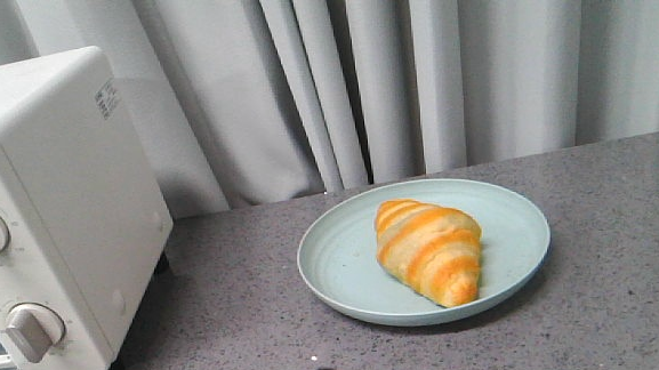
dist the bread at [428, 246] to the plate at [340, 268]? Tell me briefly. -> Best guess: 3.7 inches.
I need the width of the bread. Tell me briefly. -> Close to 3.1 inches.
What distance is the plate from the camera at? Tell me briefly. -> Roughly 19.1 inches.
